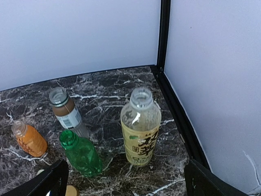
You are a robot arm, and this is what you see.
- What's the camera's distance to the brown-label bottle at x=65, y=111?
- About 10.4 in
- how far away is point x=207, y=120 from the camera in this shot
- About 13.3 in
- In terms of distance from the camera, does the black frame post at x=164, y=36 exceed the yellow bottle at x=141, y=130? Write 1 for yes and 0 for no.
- 1
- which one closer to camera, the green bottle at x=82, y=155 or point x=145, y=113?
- Point x=145, y=113
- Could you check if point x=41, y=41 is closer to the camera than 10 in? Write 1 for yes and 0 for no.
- 0
